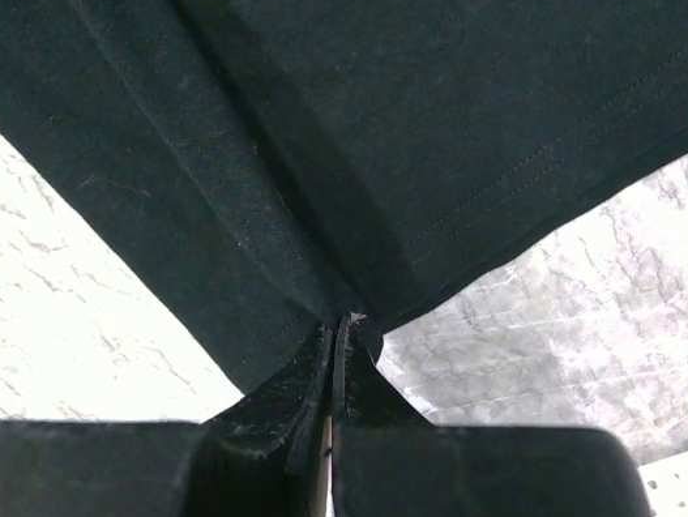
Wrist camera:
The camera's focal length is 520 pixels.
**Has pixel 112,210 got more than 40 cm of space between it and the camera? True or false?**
False.

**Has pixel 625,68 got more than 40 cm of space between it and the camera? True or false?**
False.

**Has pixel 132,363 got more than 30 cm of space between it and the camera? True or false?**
False.

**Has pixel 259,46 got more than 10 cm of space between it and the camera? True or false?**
True.

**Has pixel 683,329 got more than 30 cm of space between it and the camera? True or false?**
False.

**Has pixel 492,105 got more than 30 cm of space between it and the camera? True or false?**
False.

